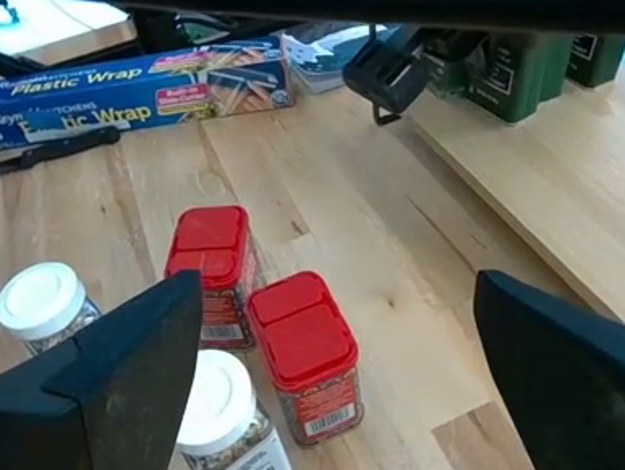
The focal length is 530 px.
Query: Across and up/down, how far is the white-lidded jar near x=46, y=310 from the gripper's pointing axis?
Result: left by 14.2 centimeters / down by 9.5 centimeters
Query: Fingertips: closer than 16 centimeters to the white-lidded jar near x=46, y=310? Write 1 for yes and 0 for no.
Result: 0
